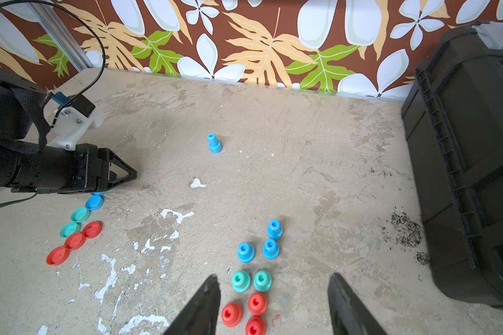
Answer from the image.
<question>How far to go forward till I'm level with the small round blue plastic cap at (214,145) (mm)? Roughly is fine.</question>
<answer>335</answer>
<question>Could you work out how far sideways the hand needs to shift to line up with the black toolbox at (479,134) (mm)? Roughly is fine. Use signs: + is right.</question>
<answer>259</answer>
<question>Tool tip moves 290 mm along its heading. Still short of the black toolbox at (479,134) afterwards?</question>
<answer>No.</answer>
<question>In the camera on the hand, the black toolbox at (479,134) is how much up or down from the gripper center line (mm)? Roughly is fine. Count up as positive.</question>
<answer>18</answer>
<question>How far is the small round blue plastic cap at (214,145) laterally from where the fingertips are (mm)? Roughly is fine. Positive means right.</question>
<answer>-127</answer>
